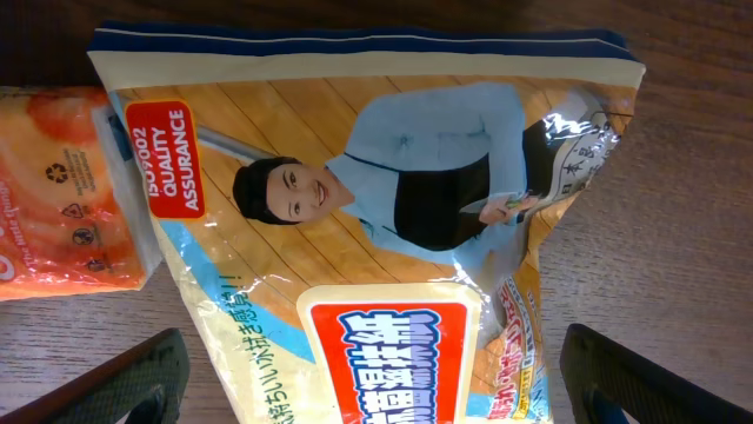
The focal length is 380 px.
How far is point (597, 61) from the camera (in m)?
0.092
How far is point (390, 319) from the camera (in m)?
0.108
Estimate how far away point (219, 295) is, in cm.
10.6
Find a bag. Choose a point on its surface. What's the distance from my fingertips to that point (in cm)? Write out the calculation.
Where the fingertips would meet: at (373, 348), depth ≈ 9.5 cm
Bag: at (79, 247), depth ≈ 9.8 cm
Forward = object depth − fingertip depth = 9.8 − 9.5 = 0.3 cm
Right of the fingertips ≈ -7.6 cm
Down from the fingertips ≈ -2.5 cm
Total distance = √(forward² + right² + down²) = √(0.3² + (-7.6)² + (-2.5)²) = 8.0 cm
